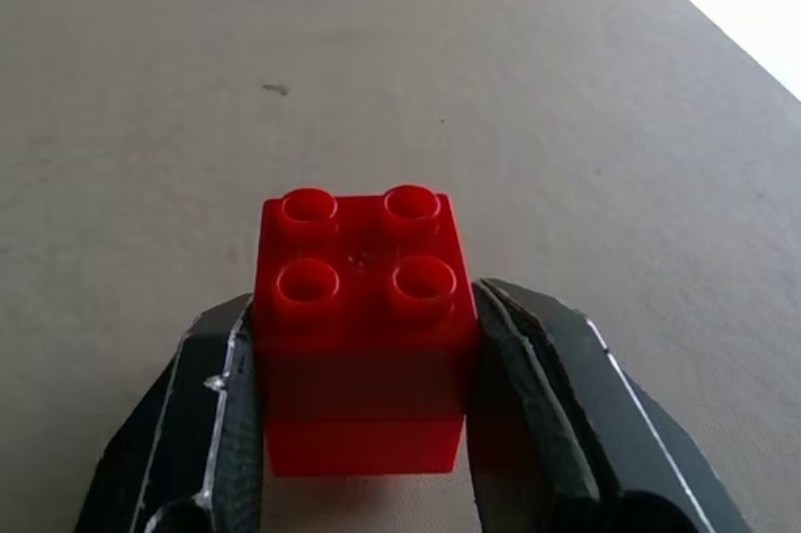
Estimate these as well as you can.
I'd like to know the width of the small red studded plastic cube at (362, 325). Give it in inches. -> That'd be about 1 in.
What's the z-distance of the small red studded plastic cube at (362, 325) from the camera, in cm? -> Roughly 8 cm.
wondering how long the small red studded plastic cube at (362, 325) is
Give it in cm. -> close to 5 cm
